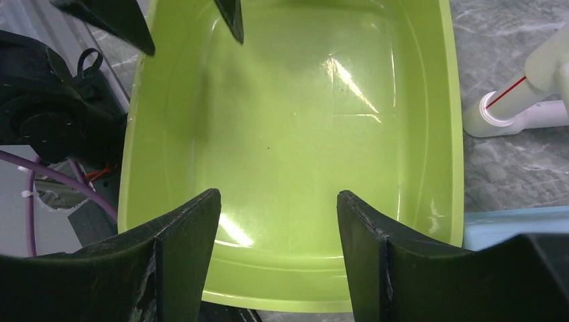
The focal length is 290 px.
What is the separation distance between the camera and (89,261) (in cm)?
5.5

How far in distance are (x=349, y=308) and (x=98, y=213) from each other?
28.9 cm

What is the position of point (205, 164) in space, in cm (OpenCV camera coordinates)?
(-9.5, 0.5, 33.0)

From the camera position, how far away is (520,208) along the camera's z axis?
0.28 m

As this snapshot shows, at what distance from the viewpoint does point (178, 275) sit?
95 mm

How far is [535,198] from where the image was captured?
280 millimetres

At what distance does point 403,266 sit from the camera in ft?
0.21

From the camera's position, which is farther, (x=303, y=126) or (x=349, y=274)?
(x=303, y=126)

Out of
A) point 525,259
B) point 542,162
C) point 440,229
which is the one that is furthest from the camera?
point 542,162

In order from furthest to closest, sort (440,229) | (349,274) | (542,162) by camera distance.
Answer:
(542,162) → (440,229) → (349,274)

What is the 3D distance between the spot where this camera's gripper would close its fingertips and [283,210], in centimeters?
16.2

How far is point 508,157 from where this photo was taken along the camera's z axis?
29.0 centimetres

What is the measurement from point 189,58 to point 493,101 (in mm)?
310

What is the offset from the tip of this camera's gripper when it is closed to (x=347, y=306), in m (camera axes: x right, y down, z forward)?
(0.048, 0.088, 0.062)

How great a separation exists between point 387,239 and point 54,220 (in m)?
0.40

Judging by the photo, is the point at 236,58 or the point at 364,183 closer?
the point at 364,183

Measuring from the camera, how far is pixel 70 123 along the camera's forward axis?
24.5 centimetres

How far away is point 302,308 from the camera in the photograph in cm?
21.1

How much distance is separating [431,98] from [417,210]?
0.10 meters

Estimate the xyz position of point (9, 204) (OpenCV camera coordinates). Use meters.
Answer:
(-0.335, 0.054, 0.345)

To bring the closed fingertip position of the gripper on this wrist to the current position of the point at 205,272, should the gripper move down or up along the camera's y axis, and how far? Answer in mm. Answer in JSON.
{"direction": "down", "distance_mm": 30}

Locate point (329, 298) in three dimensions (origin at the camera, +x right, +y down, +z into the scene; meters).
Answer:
(0.030, 0.104, 0.218)

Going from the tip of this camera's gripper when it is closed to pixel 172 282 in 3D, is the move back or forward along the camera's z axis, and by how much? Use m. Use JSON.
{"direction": "back", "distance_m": 0.059}

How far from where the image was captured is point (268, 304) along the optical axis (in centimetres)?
21.3

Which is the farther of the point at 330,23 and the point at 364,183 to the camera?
the point at 330,23

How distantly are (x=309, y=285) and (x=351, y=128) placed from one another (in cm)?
16.5

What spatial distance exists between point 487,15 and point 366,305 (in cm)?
37.0
